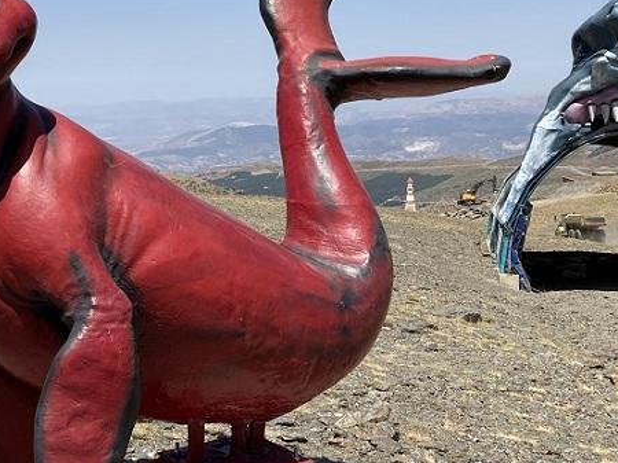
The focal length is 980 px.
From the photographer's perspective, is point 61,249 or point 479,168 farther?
point 479,168

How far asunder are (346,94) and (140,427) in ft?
8.29

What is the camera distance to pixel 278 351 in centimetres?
319

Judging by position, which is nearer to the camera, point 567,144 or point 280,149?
point 280,149

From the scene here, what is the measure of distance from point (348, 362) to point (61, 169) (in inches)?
49.8

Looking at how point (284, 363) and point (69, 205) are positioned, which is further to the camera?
point (284, 363)

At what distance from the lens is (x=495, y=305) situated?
9715 mm

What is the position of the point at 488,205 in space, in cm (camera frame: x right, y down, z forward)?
(431, -63, 2369)

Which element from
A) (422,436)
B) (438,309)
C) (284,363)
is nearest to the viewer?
(284,363)

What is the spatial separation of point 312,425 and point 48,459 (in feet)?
10.3

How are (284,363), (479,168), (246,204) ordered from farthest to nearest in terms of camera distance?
(479,168)
(246,204)
(284,363)

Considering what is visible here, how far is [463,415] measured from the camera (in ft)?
20.4

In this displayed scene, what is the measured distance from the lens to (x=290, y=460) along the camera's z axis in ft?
11.4

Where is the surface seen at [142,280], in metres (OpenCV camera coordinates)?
(-0.49, 0.14, 2.86)

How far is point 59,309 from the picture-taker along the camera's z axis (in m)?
2.68

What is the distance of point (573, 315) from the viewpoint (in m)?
9.84

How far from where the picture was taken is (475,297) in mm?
9906

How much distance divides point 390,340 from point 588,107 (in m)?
4.10

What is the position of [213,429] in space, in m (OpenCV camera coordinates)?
(-0.53, 1.10, 5.49)

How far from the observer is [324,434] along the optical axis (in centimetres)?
548

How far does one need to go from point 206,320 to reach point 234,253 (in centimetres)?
24

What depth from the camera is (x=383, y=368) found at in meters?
6.98

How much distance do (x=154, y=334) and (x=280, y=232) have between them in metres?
9.49
